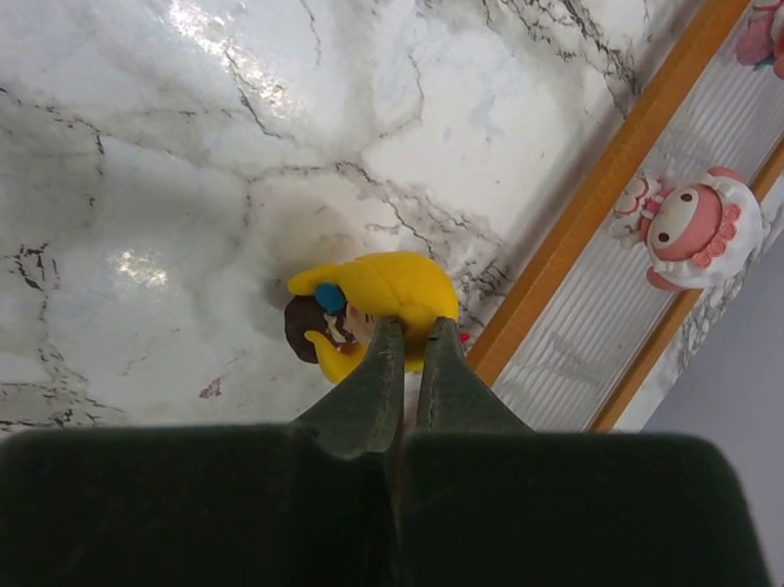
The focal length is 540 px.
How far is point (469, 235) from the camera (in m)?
0.235
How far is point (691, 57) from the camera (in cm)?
24.5
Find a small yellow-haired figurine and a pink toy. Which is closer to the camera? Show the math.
Small yellow-haired figurine: pixel (402, 285), depth ≈ 14.7 cm
Pink toy: pixel (702, 228), depth ≈ 22.8 cm
Depths: 14.7 < 22.8
Answer: small yellow-haired figurine
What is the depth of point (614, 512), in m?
0.031
